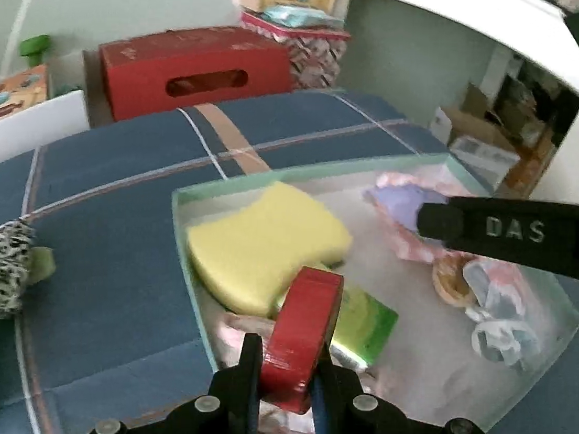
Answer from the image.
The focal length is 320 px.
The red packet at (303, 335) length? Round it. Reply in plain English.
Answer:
About 5 centimetres.
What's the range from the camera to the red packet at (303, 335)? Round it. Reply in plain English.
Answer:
Maybe 9 centimetres.
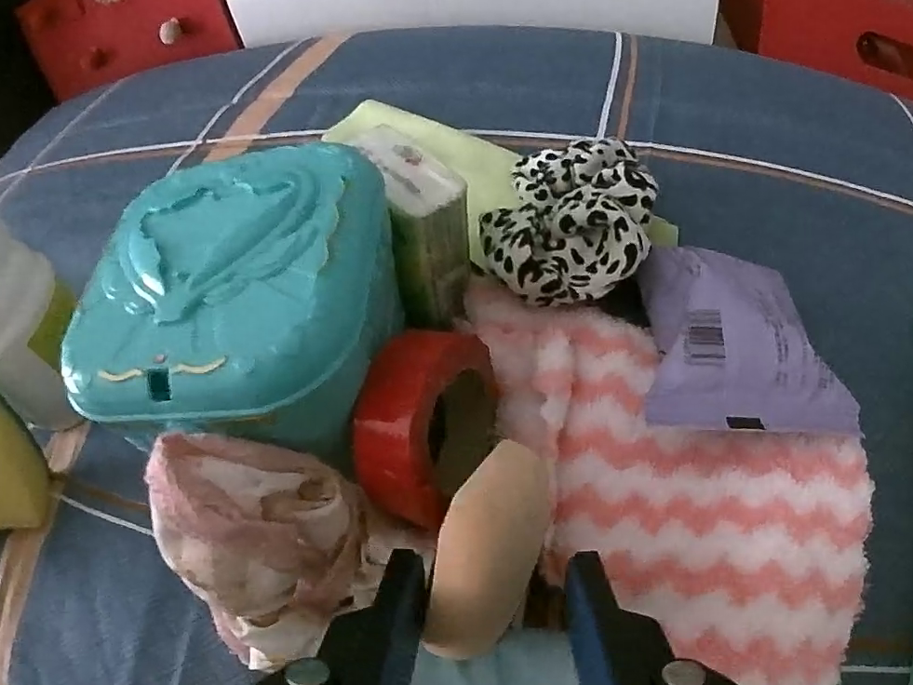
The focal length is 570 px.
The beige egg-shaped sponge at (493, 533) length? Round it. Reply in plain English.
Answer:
About 5 centimetres.
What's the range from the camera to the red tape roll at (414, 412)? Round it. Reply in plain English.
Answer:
Maybe 12 centimetres.
